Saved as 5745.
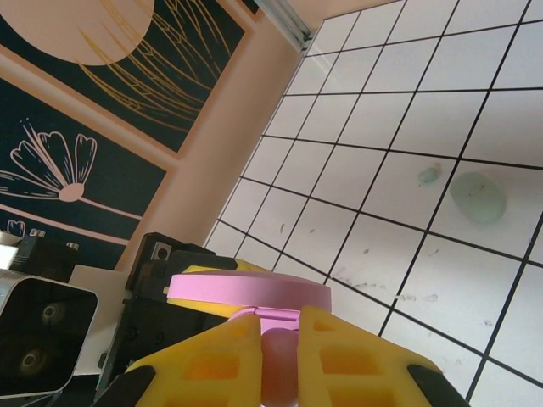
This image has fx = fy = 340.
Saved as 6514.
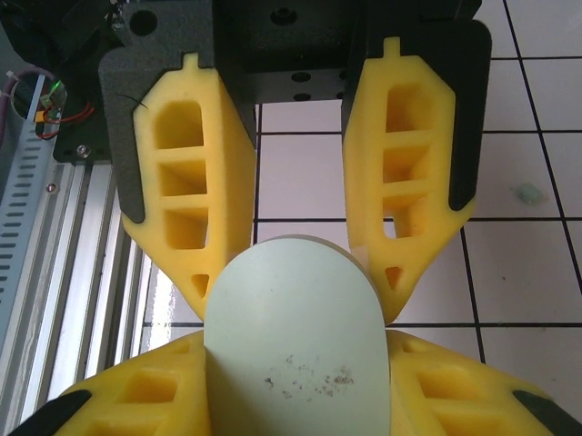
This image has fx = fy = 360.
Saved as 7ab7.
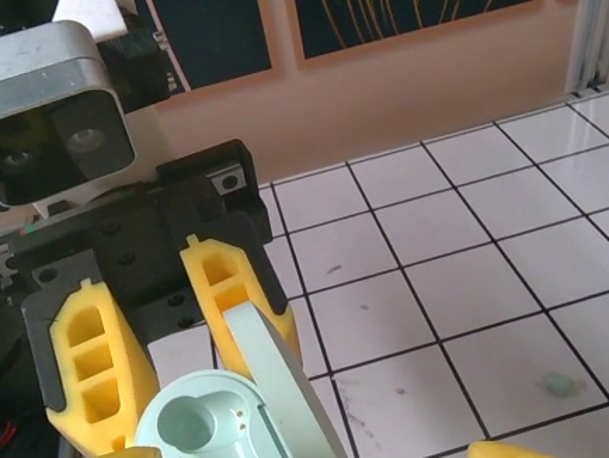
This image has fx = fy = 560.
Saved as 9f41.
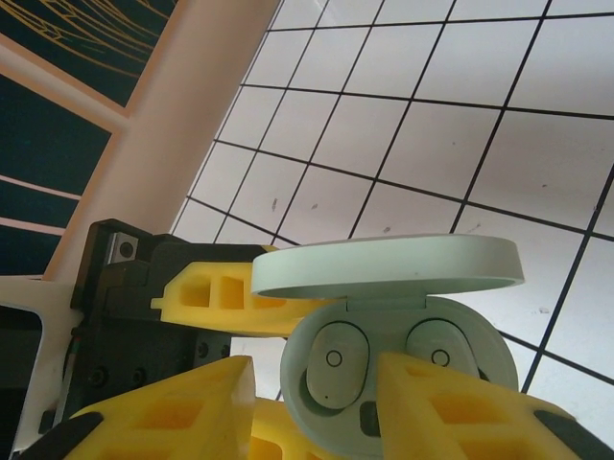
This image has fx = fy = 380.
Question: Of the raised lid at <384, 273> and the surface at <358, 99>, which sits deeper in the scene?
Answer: The surface at <358, 99>.

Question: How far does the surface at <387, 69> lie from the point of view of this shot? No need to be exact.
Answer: About 455 millimetres.

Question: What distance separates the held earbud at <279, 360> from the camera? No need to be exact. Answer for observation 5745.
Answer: About 78 millimetres.

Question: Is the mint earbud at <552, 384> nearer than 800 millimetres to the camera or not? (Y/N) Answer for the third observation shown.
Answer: Y.

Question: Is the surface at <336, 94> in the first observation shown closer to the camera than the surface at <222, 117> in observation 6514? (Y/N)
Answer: N.

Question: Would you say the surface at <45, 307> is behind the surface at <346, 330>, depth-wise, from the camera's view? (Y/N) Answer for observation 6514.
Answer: Y.

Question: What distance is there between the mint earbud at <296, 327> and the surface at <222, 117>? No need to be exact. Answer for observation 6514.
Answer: About 48 millimetres.

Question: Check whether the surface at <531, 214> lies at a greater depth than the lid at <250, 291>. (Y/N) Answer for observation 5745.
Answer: Y.

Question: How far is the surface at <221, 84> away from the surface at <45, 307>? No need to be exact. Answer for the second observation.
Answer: About 347 millimetres.

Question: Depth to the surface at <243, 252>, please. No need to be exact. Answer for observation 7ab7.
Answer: About 177 millimetres.

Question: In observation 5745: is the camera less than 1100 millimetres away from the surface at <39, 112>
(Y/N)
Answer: Y.

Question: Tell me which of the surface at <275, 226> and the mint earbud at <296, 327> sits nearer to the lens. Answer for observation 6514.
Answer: The mint earbud at <296, 327>.

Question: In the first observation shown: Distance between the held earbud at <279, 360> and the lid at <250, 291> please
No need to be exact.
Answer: About 21 millimetres.

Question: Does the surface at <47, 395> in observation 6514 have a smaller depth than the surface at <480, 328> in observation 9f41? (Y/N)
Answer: Y.

